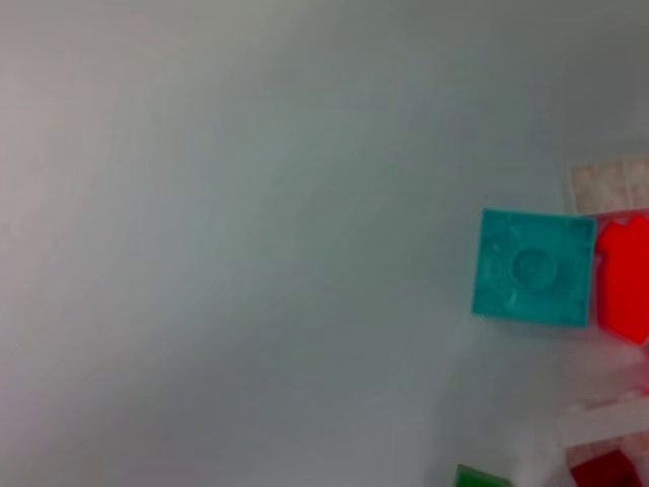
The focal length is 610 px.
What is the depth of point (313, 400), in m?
0.197
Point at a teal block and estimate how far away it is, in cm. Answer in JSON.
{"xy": [534, 266], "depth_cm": 18.0}
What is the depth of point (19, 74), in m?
0.239
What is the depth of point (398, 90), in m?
0.205
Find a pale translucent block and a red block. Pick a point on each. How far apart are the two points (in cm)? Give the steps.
Pale translucent block: pixel (607, 183), depth ≈ 18.1 cm
Red block: pixel (625, 274), depth ≈ 17.2 cm
Gap in the image plane ≈ 2.6 cm
Depth gap = 18.1 − 17.2 = 0.9 cm
Straight-line distance = √(gap in the image plane² + depth gap²) = √(2.6² + 0.9²) = 2.8 cm
